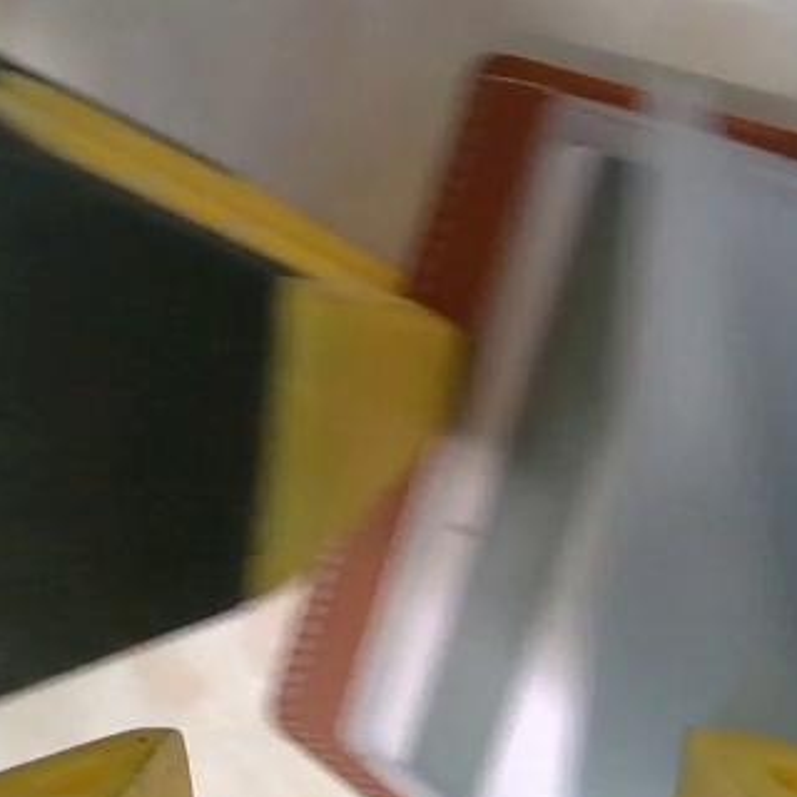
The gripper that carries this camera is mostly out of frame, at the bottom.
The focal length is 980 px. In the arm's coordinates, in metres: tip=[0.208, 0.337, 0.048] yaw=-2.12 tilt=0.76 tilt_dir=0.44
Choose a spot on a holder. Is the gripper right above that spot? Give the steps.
Holder: at (491, 222)
Spot straight below the gripper: (601, 684)
Gap right in the image: about -0.015 m
Gap up in the image: about 0.057 m
Image right, in the arm's axes = (cos(yaw), sin(yaw)) = (cos(-2.12), sin(-2.12)) = (-0.522, -0.853)
Image up, in the arm's axes = (-sin(yaw), cos(yaw)) = (0.853, -0.522)
Move = gap right * image right + gap up * image up = -0.015 * (-0.522, -0.853) + 0.057 * (0.853, -0.522) = (0.056, -0.017) m
Goal = tip + move = (0.208, 0.337) + (0.056, -0.017) = (0.264, 0.320) m
Distance to move = sqrt(0.056^2 + (-0.017)^2) = 0.059 m
Lined up (within 0.02 m)? 0.059 >= 0.02, so no
